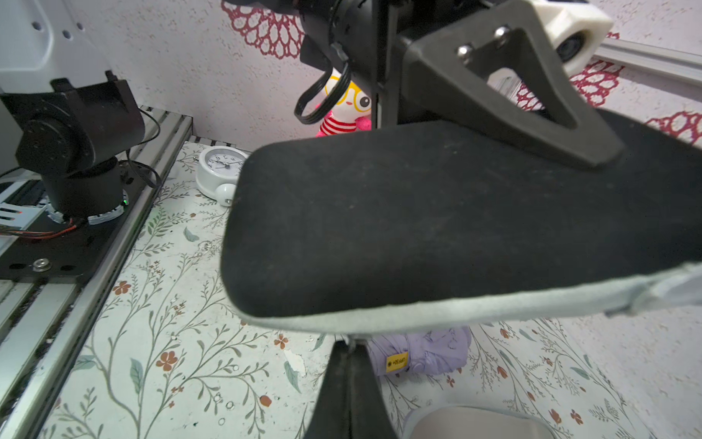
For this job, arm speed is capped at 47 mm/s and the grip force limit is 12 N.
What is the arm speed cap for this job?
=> 47 mm/s
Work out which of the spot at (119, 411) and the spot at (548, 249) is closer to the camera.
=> spot at (548, 249)
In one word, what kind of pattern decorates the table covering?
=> Floral
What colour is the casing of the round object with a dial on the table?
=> White
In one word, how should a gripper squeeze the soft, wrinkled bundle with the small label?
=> Gently
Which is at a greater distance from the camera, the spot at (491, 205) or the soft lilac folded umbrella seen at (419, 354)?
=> soft lilac folded umbrella seen at (419, 354)
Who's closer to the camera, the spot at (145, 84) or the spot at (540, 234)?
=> spot at (540, 234)
